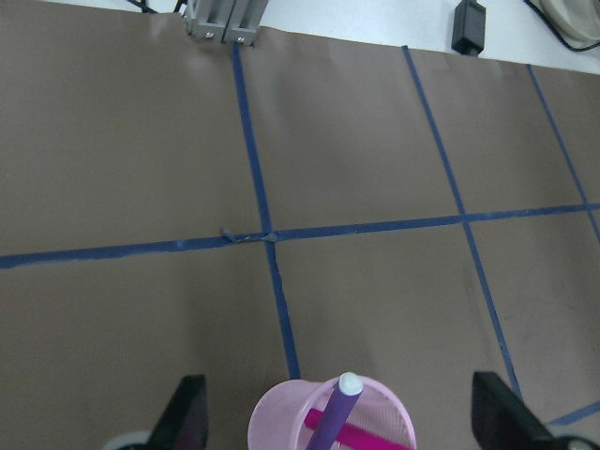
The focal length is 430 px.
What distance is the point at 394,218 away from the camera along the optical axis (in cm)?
46.1

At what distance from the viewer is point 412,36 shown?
2.259ft

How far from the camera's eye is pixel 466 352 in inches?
17.55

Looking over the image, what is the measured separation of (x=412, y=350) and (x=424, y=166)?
0.21 m

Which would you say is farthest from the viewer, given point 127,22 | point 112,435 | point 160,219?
point 127,22

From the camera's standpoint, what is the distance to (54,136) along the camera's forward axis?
0.35 meters

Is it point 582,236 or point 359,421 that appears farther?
point 582,236

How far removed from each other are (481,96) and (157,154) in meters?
0.44

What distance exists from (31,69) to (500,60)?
0.59 m

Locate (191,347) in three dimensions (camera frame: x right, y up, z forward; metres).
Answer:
(-0.087, -0.095, 0.341)

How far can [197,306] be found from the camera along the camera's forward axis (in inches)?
13.86

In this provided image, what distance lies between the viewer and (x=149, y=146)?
378 millimetres

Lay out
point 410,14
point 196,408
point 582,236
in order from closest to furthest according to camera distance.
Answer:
point 196,408, point 582,236, point 410,14

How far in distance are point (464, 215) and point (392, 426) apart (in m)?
0.28

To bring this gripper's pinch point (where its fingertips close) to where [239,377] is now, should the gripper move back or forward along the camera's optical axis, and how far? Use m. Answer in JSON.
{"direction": "forward", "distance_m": 0.188}

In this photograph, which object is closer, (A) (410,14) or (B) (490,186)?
(B) (490,186)

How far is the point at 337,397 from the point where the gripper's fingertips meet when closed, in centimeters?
11.4

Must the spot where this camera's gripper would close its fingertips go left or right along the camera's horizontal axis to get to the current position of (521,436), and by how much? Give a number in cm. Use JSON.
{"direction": "right", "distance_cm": 4.4}

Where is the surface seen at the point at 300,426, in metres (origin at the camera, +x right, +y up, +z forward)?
(-0.001, -0.121, 0.263)

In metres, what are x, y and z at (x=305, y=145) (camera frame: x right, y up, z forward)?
(0.003, 0.083, 0.445)

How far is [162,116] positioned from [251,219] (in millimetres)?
122

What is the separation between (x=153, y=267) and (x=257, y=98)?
0.657 feet

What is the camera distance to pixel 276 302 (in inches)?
14.96

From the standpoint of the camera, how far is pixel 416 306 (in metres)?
0.44

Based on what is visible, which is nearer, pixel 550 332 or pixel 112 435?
pixel 112 435

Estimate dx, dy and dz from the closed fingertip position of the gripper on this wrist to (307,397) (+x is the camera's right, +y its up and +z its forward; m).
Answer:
(-0.010, -0.051, 0.116)

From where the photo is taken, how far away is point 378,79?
518 mm
